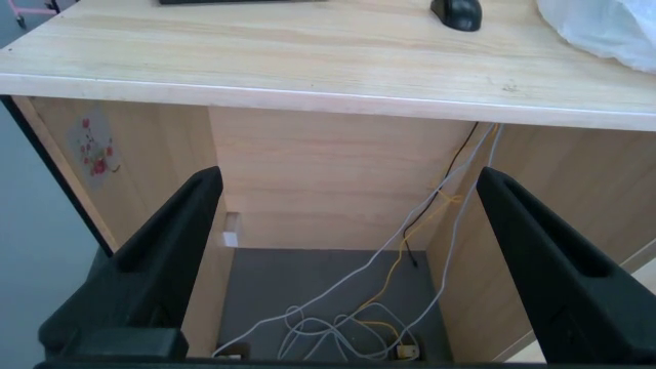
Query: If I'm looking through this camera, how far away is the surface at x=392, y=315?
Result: 116.0cm.
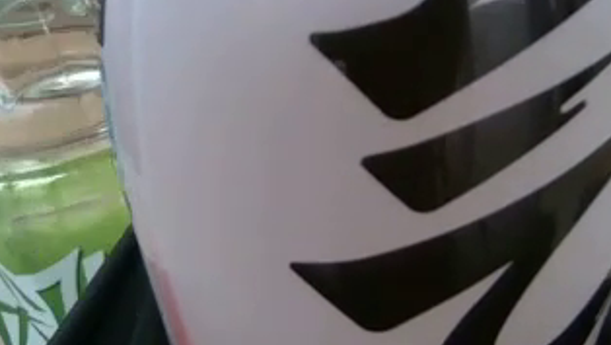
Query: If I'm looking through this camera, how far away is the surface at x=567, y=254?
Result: 6.5cm.
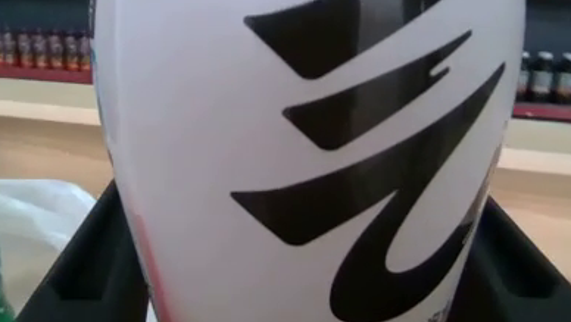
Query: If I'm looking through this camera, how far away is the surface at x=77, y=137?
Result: 66.7cm.
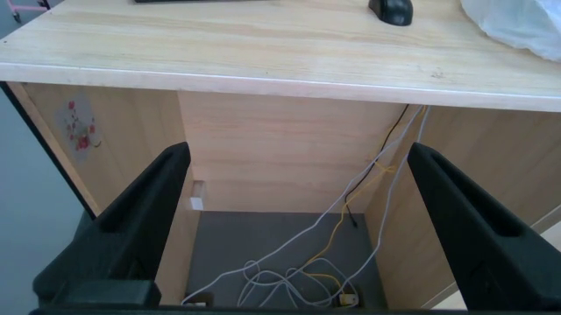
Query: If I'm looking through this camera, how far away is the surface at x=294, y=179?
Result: 114.6cm.
